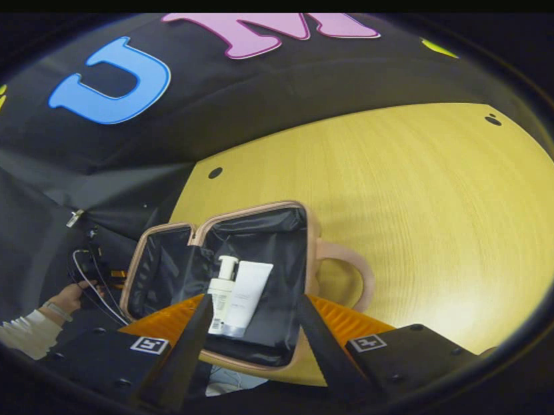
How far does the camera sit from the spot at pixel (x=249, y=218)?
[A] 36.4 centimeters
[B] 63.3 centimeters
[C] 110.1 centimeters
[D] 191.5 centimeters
A
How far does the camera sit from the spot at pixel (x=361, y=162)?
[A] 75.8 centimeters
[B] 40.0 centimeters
B
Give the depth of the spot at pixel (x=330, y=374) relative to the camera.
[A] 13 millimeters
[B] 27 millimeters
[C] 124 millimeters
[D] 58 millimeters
D
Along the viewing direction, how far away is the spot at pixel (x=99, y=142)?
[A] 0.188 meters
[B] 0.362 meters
B
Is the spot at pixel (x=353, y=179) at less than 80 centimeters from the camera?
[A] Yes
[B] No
A
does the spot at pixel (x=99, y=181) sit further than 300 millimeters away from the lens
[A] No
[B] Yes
B
